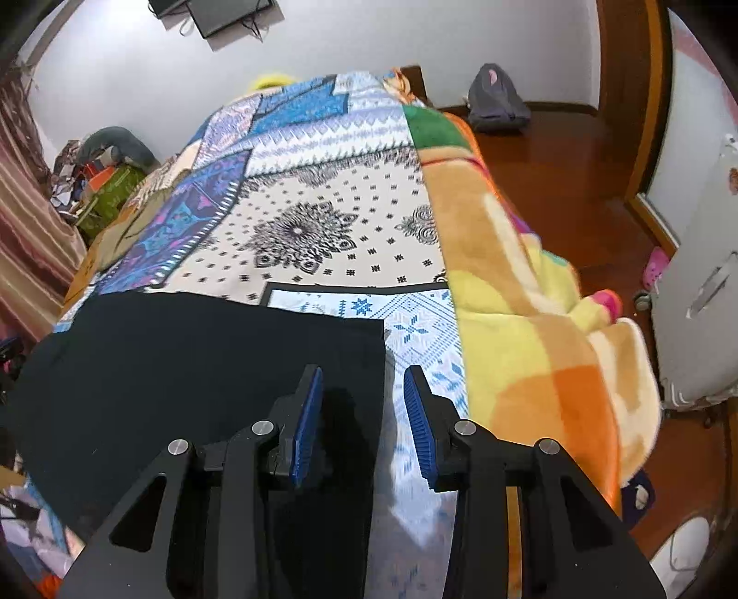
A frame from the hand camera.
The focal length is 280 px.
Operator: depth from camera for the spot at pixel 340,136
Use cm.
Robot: It's roughly 33.4 centimetres from the lens.
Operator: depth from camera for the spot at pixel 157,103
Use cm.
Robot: It's roughly 101.7 centimetres from the lens.
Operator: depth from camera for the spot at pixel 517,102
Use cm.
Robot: It's roughly 101.4 centimetres from the lens.
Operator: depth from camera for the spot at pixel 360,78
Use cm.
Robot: It's roughly 45.7 centimetres from the lens.
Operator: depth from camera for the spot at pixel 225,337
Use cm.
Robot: It's roughly 15.7 centimetres from the lens.
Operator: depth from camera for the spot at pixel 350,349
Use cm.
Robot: It's roughly 15.7 centimetres from the lens.
